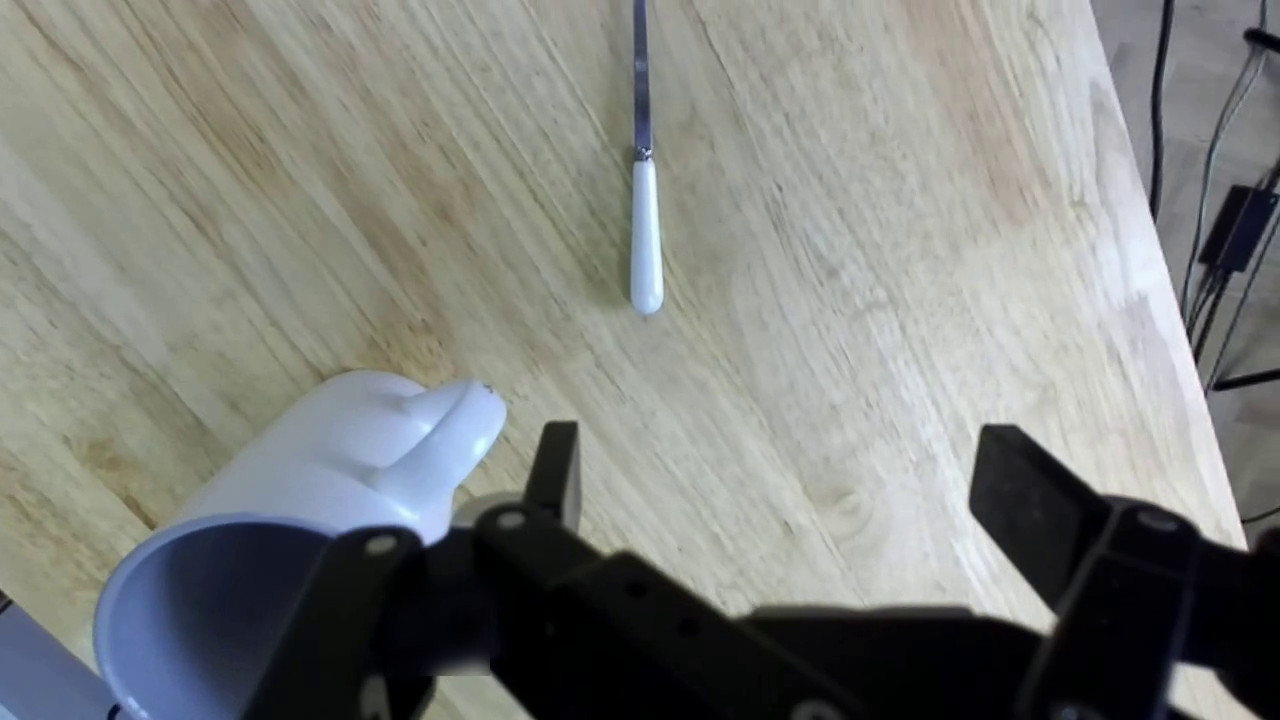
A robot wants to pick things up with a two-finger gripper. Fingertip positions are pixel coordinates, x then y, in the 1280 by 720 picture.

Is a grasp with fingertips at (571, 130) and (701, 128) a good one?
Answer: No

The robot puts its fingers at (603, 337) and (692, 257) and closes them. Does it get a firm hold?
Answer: No

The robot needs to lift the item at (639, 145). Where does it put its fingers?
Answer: [[580, 216], [707, 234]]

